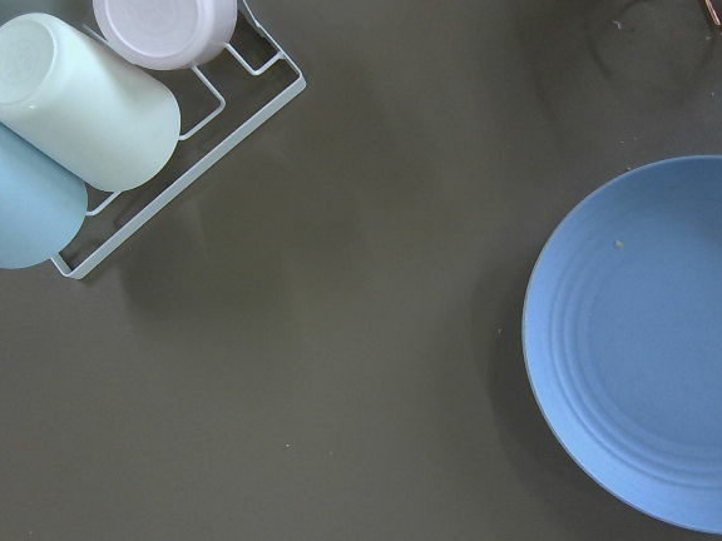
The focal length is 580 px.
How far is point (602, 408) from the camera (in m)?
0.368
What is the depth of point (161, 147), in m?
0.339
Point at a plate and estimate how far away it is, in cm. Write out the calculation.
Location: (643, 317)
Opposite edges: (643, 167), (643, 511)
Size in pixels = 511 - 167 = 344 px
Physical size ≈ 20.9 cm
Distance from the camera = focal length × physical size / size in pixels = 580 × 20.9 / 344 = 35.2 cm
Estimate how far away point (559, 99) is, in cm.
40.8
